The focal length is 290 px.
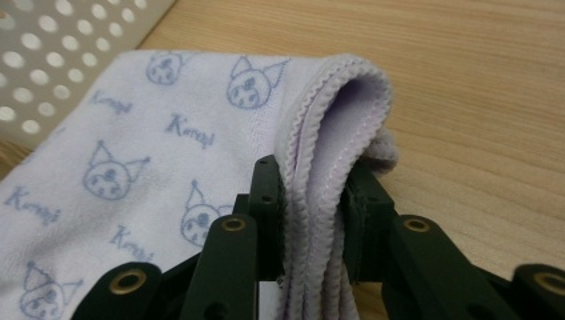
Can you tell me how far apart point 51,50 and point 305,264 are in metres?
0.21

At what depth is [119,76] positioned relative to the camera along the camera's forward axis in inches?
5.69

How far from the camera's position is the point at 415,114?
13.5 centimetres

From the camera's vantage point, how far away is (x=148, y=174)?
11.9 centimetres

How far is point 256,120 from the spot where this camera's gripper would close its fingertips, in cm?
2.9

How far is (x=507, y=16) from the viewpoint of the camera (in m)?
0.14

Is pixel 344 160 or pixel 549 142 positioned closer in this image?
pixel 344 160

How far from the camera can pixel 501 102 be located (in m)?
0.12

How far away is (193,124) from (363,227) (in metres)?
0.08

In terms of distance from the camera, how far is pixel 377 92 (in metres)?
0.08

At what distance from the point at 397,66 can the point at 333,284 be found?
4.53 inches

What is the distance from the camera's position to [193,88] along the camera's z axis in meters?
0.12

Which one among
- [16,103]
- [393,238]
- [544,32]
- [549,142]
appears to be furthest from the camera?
[16,103]

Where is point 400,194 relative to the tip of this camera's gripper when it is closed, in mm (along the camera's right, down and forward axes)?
(41, 8, 9)

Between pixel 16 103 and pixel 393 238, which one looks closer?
pixel 393 238

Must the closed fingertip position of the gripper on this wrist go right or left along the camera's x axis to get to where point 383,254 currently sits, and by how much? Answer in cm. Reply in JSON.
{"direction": "right", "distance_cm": 1.7}

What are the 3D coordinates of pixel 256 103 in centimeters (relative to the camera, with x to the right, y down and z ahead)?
(-0.9, -2.0, 10.1)

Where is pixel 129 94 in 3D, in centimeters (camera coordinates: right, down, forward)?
(-7.2, -3.1, 13.6)

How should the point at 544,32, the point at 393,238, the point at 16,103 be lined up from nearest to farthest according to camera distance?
the point at 393,238 → the point at 544,32 → the point at 16,103

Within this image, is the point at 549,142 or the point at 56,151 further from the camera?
the point at 56,151

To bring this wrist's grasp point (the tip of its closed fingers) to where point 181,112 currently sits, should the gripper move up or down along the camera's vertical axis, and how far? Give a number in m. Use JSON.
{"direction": "up", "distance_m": 0.026}

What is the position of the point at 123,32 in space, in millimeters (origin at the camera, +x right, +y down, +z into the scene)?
(-121, -97, 219)

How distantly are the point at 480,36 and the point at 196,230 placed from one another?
0.522ft

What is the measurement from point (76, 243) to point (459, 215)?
15.1 centimetres

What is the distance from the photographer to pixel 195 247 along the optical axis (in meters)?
0.10

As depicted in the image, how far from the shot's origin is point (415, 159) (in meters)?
0.13

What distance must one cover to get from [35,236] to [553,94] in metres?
0.22
